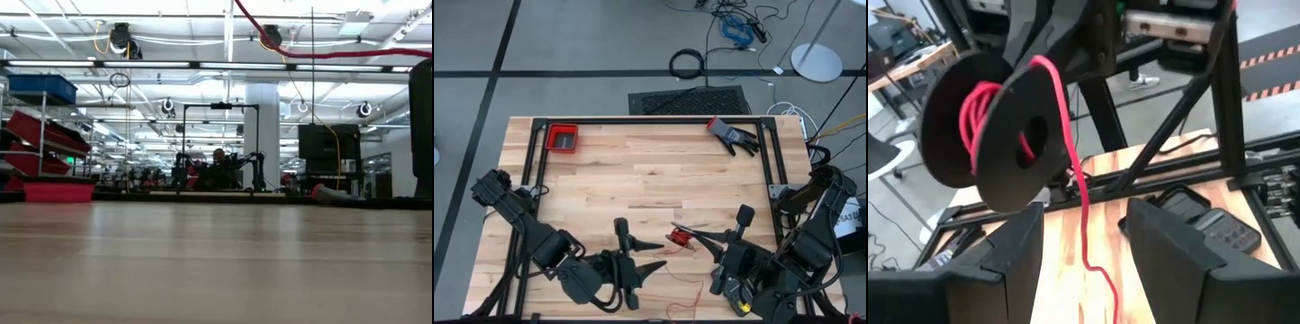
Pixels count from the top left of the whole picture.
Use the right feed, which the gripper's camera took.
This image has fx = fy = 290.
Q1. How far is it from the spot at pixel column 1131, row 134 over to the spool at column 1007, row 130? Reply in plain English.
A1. I get 2.21 m.

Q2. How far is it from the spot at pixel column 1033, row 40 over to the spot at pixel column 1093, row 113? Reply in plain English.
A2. I get 0.89 m.

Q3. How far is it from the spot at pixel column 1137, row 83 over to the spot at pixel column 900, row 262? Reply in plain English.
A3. I get 2.53 m.

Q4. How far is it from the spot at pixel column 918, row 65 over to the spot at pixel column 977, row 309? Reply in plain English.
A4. I get 2.92 m.

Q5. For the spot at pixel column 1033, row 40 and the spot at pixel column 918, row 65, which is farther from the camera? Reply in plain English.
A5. The spot at pixel column 918, row 65 is further away.

